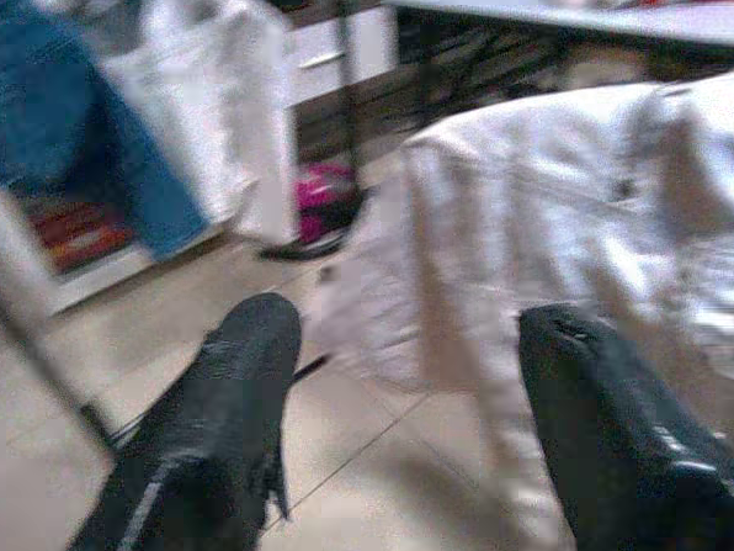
- point-to-point distance the spot at pixel [652, 265]–the garment near [558, 221] (centimeters): 6
- range to the spot at pixel [147, 154] (centimeters): 59
- camera depth of the garment near [558, 221] (centimeters): 31
